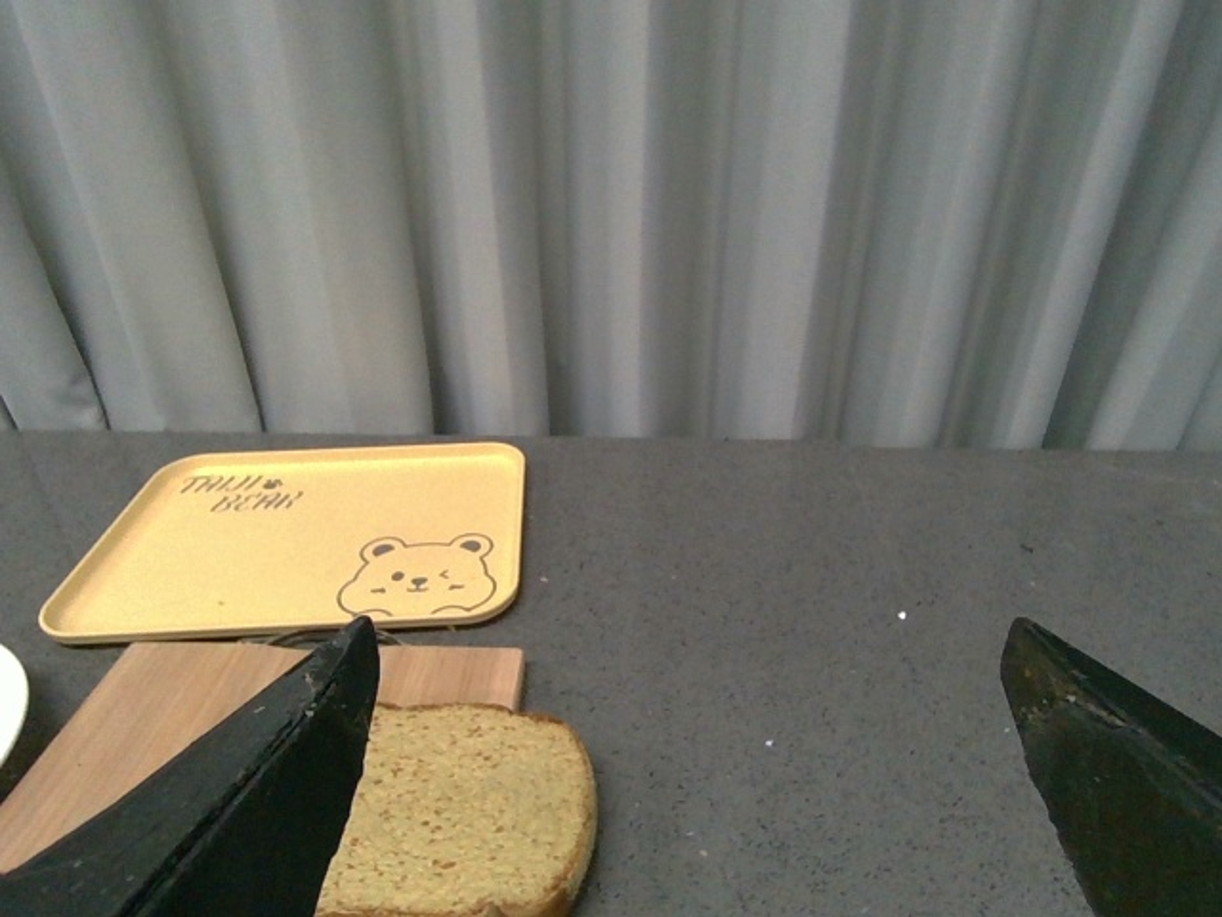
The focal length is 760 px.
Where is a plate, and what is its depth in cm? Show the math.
Pixel: (308, 539)
Edge pixels: (91, 551), (520, 531)
Size in the image = sqrt((520 - 91)^2 + (551 - 531)^2) = 429 px
Physical size: about 31.0 cm
Distance from the camera = focal length * physical size / size in the image = 760 * 31.0 / 429 = 54.9 cm
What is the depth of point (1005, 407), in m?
0.70
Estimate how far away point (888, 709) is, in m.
0.43
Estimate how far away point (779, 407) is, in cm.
70.9
